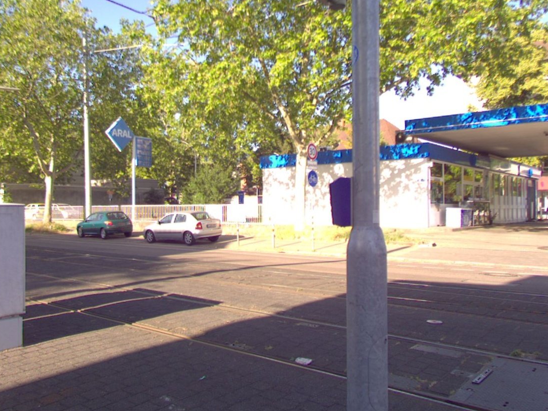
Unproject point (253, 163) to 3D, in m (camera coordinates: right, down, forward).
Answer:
(-3.13, -5.85, 72.23)

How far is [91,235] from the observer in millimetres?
25897

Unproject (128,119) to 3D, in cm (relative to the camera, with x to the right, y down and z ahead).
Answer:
(-1021, -587, 3419)

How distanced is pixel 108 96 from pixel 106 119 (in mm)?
2052

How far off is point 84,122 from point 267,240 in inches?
697

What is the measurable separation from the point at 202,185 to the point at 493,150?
1830 centimetres

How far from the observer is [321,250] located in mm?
18168

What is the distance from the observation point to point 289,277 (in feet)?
32.2

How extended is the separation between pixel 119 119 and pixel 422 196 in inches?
873

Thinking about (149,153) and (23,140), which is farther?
(23,140)

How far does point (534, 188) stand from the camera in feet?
140

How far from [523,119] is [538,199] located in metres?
25.5

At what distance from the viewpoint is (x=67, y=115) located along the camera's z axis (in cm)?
3123

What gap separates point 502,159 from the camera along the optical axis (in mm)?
34156

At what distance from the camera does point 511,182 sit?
118ft

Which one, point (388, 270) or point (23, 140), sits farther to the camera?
point (23, 140)

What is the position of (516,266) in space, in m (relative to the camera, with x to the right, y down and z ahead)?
(6.34, 1.55, 13.69)

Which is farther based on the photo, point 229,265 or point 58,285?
point 229,265

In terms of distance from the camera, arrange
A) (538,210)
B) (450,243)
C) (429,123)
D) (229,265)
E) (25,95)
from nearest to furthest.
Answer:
(229,265) < (450,243) < (429,123) < (25,95) < (538,210)

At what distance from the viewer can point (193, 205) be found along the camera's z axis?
33.2m

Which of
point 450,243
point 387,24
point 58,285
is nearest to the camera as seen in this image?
point 387,24

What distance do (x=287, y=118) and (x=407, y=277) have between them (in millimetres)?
12428

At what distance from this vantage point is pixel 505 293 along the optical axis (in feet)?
26.2
